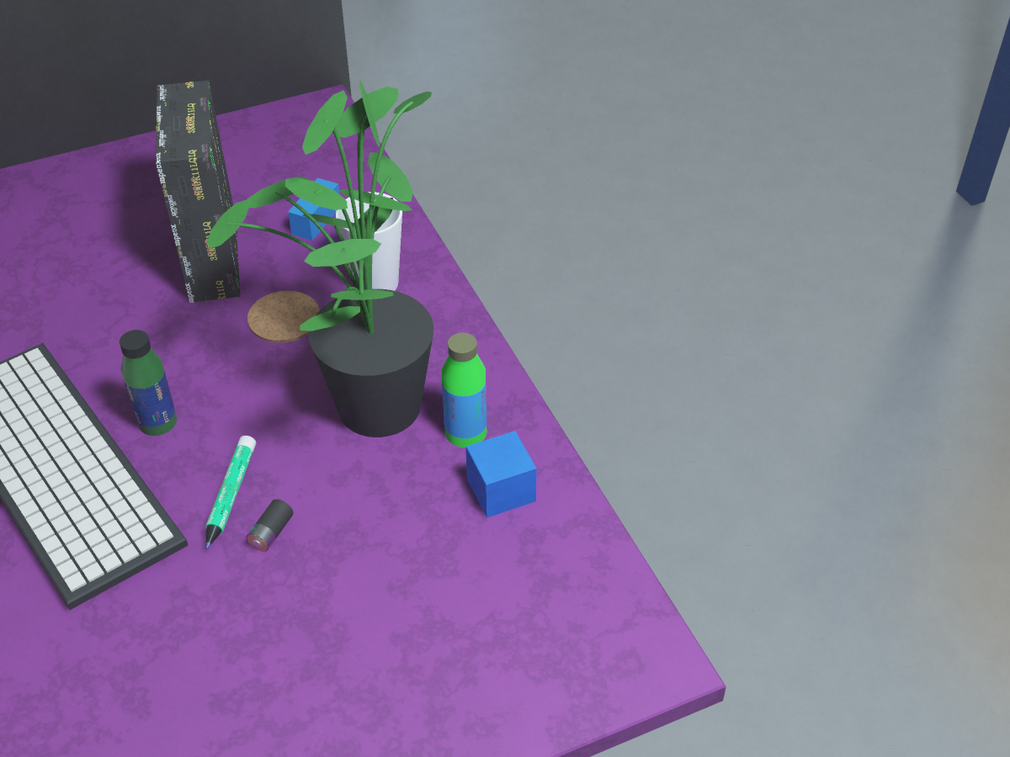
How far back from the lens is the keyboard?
approximately 1.38 m
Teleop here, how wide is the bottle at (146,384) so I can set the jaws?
approximately 0.04 m
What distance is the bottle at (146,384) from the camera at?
approximately 1.39 m
